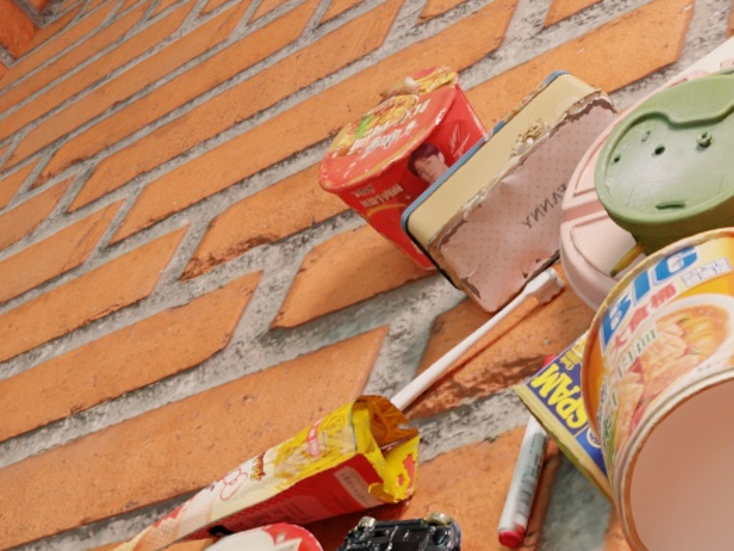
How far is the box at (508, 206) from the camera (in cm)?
92.8
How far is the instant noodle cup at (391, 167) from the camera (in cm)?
102.4
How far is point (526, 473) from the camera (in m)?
0.779
